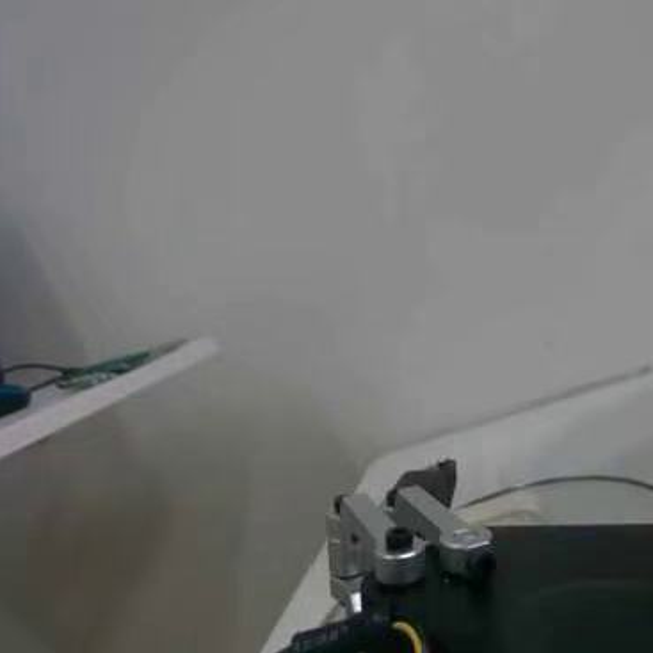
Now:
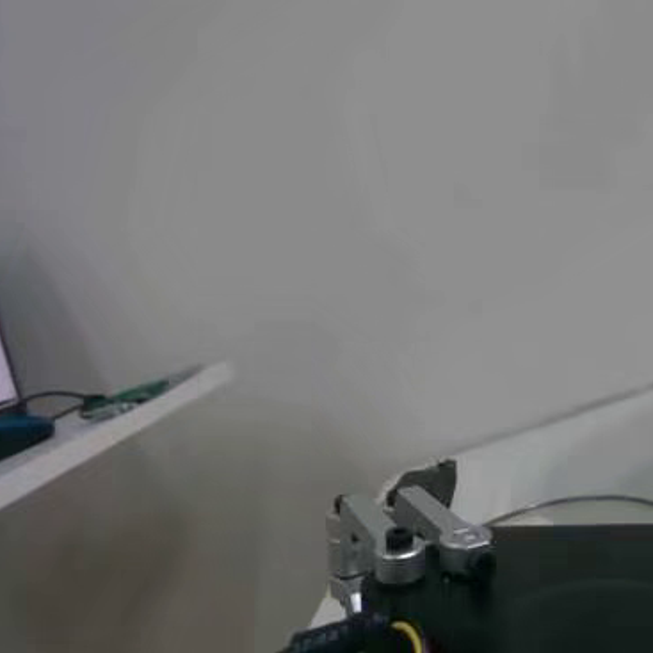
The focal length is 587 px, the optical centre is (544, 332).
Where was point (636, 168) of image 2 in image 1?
[630, 149]
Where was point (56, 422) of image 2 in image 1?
[32, 393]
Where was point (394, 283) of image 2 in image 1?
[383, 262]
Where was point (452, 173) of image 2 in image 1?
[444, 150]
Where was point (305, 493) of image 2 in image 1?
[290, 473]
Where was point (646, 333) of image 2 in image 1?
[638, 317]
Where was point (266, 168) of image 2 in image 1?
[254, 141]
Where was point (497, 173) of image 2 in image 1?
[489, 151]
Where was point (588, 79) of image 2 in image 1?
[583, 57]
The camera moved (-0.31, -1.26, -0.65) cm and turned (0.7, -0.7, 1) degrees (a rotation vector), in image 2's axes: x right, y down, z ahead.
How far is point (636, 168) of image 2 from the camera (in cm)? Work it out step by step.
Same point in image 1: (630, 149)
Lens distortion: small
With the camera's turn undone = (630, 149) rotated by (-0.7, 0.7, -1) degrees = (634, 155)
Disparity in y = 155 − 168 = -13 px
Pixels from centre = 155 − 332 = -177 px
Depth = (focal length × move down − pixels from centre × move ahead) ÷ disparity = (587 × (-1.26) − (-177) × (-0.65)) ÷ (-13) = (-739.62 − 115.05) ÷ (-13) = -854.67 ÷ (-13) = 65.7 cm
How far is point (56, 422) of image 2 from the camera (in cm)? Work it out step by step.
Same point in image 1: (32, 393)
Lens distortion: too large to triangulate
Depth by eye ≈ 51.4 cm
